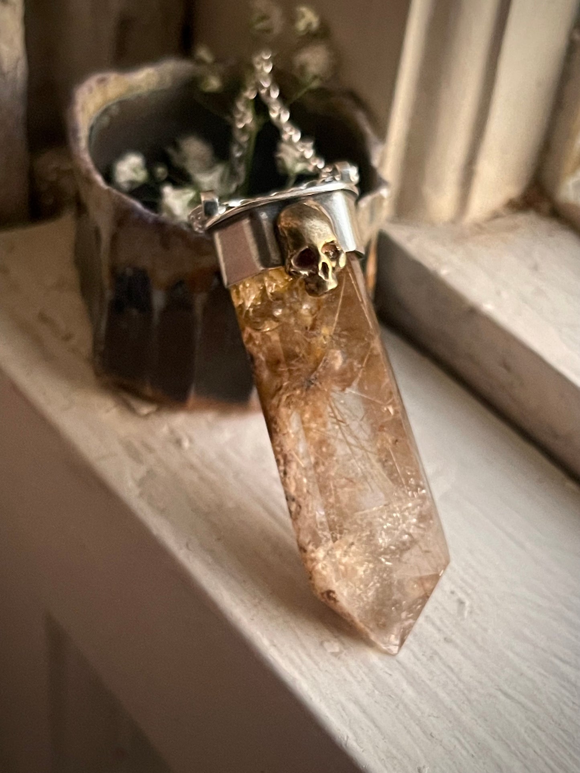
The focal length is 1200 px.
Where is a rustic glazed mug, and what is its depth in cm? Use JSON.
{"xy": [166, 255], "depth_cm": 17.1}
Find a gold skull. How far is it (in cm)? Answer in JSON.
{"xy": [311, 246], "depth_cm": 15.5}
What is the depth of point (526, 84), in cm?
19.4
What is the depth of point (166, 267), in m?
0.172
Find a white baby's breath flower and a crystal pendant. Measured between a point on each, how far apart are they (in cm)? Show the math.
White baby's breath flower: pixel (192, 155), depth ≈ 20.1 cm
Crystal pendant: pixel (332, 407), depth ≈ 16.4 cm
Offset across the image ≈ 4.7 cm
Depth offset = 20.1 − 16.4 = 3.7 cm
Total distance = √(offset across the image² + depth offset²) = √(4.7² + 3.7²) = 6.0 cm
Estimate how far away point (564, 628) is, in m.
0.170
